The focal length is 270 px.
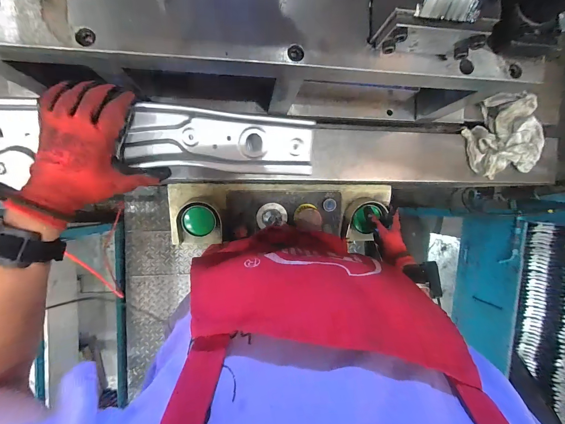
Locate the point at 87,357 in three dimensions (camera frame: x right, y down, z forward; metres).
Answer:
(-0.912, 0.678, 1.254)

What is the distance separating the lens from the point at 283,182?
1.946 ft

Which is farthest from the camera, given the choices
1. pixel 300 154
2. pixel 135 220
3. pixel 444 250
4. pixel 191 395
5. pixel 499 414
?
pixel 444 250

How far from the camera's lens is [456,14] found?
30.6cm

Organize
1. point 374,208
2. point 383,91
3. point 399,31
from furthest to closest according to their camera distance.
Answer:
point 374,208 > point 383,91 > point 399,31

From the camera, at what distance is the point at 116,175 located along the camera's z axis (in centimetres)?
30.4

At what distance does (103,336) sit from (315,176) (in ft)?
4.521

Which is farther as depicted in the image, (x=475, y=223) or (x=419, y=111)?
(x=475, y=223)

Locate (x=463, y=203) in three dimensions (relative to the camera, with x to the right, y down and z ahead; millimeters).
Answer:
(574, -27, 853)

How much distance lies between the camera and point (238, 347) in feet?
0.630

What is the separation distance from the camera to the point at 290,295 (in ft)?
0.737

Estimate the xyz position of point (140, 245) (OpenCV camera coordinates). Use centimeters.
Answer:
(-68.9, 16.0, 129.9)

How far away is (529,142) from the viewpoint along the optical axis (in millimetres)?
597

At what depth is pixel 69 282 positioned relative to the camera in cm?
96.7

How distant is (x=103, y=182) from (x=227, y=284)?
0.190m

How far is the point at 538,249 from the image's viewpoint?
36.65 inches

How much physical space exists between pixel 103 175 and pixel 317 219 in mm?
406

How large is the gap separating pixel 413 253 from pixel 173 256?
4.213ft

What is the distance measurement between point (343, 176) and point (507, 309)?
2.286 feet

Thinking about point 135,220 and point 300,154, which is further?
point 135,220

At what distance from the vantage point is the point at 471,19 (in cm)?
31.2

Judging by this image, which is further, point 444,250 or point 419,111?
point 444,250

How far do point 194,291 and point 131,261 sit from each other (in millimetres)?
1261
